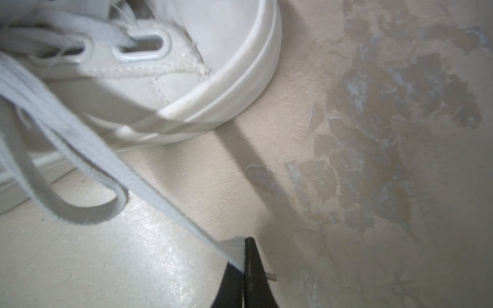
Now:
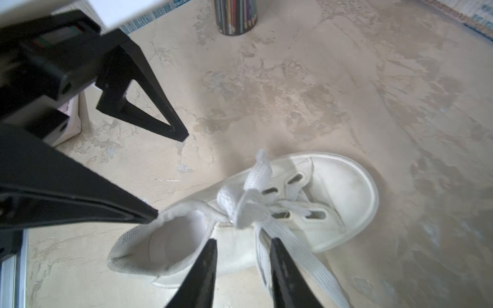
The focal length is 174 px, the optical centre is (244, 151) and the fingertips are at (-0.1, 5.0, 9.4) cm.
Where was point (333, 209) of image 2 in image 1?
[180, 28]
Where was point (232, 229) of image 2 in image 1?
out of view
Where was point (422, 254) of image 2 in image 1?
[340, 123]
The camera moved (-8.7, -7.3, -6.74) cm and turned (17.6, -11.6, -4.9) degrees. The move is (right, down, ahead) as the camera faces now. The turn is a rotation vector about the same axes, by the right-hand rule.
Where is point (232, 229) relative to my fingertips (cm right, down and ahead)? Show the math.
In image 1: out of view, so can't triangulate
Estimated depth ~ 14.3 cm
Right of the camera ~ -1.0 cm
Down from the camera ~ 6.0 cm
From the fingertips = (right, down, depth) - fingertips = (-1.0, 6.0, 14.3) - (-0.1, 5.0, 9.4) = (-0.9, 1.0, 4.9) cm
Would the fingertips close on that exact spot? no
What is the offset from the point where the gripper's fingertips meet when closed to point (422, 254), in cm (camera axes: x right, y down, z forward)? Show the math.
In image 1: (340, 123)
Lens distortion: small, but non-square pixels can throw off triangulation
Estimated depth ~ 17.3 cm
Right of the camera ~ 17.8 cm
Down from the camera ~ 9.7 cm
From the fingertips = (right, down, depth) - fingertips = (17.8, 9.7, 17.3) - (-0.1, 5.0, 9.4) = (17.9, 4.7, 7.9) cm
Would the fingertips close on that exact spot? no
